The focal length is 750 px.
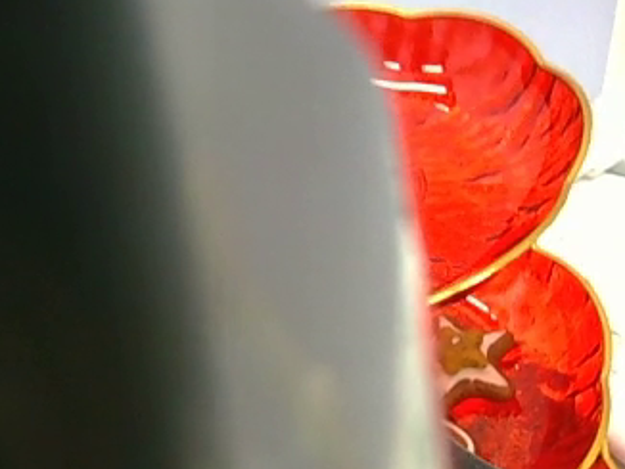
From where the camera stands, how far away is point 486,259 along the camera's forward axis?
0.644 feet

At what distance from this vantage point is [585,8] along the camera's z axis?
1.818ft

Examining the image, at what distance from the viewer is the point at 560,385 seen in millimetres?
286

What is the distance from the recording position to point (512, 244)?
0.20 metres

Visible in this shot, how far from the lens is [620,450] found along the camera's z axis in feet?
1.29

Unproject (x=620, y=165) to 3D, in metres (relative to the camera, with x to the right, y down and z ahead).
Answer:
(0.234, -0.052, 0.588)

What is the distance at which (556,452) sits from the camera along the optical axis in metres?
0.26

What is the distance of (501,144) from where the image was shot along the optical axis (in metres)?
0.24

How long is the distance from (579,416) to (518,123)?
4.26 inches

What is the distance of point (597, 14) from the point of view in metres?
0.55

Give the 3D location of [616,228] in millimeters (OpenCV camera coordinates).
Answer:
(213, -3, 537)

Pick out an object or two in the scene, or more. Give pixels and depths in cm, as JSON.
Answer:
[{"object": "star cookie", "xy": [468, 349], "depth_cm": 31.1}]
